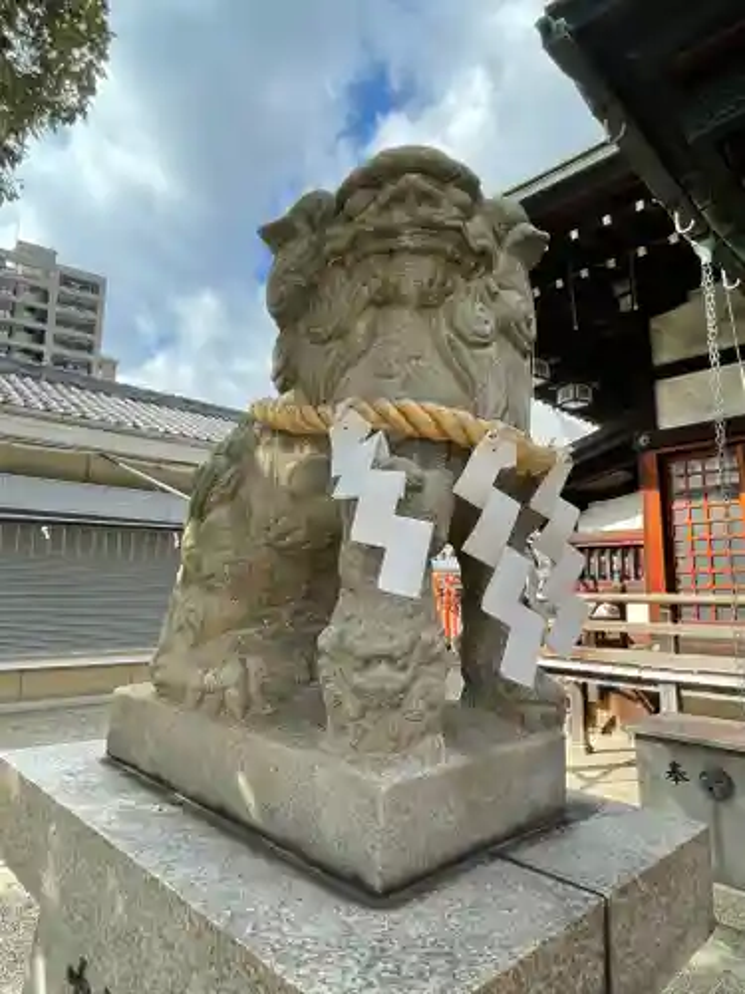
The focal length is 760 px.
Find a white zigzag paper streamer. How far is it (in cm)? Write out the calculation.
Position in the image: (521, 565)
Endpoints: (497, 434), (533, 682)
Size in pixels = √((533 − 497)² + (682 − 434)²) = 251 px
Actual size ≈ 34.4 cm
Depth = focal length × actual size ÷ size in pixels = 760 × 34.4 ÷ 251 = 104.2 cm
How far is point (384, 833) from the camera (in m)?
0.897
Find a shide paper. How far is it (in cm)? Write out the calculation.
Position in the image: (378, 505)
Endpoints: (340, 414), (416, 597)
Size in pixels = √((416 − 340)² + (597 − 414)²) = 198 px
Actual size ≈ 25.4 cm
Depth = focal length × actual size ÷ size in pixels = 760 × 25.4 ÷ 198 = 97.5 cm
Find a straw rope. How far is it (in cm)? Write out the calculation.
Position in the image: (406, 424)
Endpoints: (255, 404), (557, 452)
Size in pixels = √((557 − 255)² + (452 − 404)²) = 306 px
Actual size ≈ 41.8 cm
Depth = focal length × actual size ÷ size in pixels = 760 × 41.8 ÷ 306 = 103.8 cm
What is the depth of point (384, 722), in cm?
95.6
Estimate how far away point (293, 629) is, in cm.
129.7
